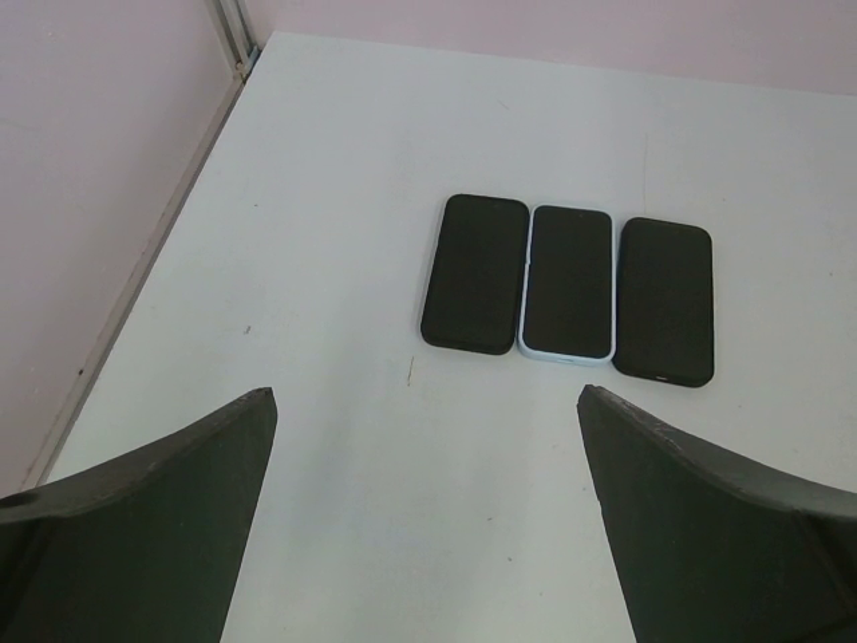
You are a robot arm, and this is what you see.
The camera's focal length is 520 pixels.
To fit around the black phone seen at (569, 287), the fingers should spread 72 mm.
As far as I can tell, the black phone seen at (569, 287) is 432 mm from the camera.
